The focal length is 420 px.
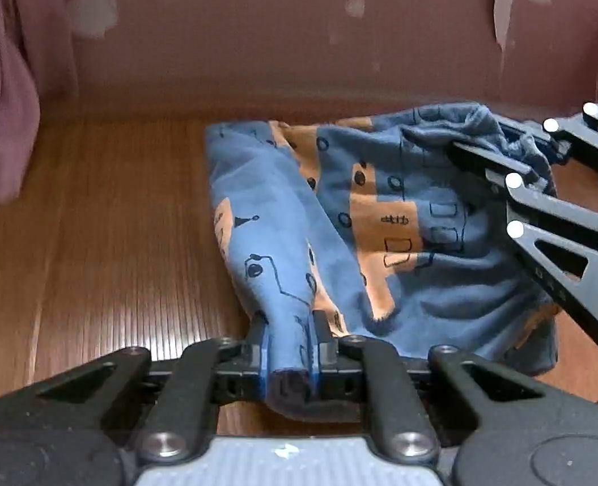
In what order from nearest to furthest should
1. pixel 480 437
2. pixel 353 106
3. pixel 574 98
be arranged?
pixel 480 437 < pixel 353 106 < pixel 574 98

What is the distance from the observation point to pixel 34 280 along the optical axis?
0.274m

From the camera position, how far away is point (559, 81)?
0.682 m

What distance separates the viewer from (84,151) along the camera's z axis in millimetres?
390

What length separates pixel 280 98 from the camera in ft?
1.787

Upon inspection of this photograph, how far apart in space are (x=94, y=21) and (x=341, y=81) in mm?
359

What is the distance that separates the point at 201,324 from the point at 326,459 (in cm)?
23.8

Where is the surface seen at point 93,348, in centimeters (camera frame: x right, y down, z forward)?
(-13.5, 7.2, 25.2)

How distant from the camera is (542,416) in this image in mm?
64

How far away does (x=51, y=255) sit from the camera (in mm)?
294

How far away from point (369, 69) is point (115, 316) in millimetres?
501

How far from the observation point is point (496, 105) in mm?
684

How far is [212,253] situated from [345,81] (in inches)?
15.18

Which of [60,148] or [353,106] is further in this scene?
[353,106]

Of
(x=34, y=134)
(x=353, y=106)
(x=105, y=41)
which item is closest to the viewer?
(x=34, y=134)

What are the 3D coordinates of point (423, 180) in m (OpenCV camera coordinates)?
(0.076, -0.037, 0.248)

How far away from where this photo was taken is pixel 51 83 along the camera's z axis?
0.415 metres

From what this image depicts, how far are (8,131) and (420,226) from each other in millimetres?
377

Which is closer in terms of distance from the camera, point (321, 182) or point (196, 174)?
point (321, 182)

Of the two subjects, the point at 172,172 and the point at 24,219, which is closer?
the point at 24,219

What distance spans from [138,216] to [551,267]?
1.017 ft

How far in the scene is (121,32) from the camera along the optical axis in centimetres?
44.5

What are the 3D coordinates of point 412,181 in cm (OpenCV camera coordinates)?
(6.9, -3.6, 24.9)
